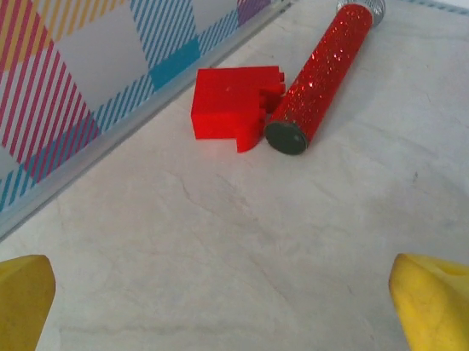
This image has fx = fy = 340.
The red block appears at a camera distance of 286 millimetres.
The approach depth from the fingertips to the red glitter tube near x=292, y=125 is about 171 millimetres.
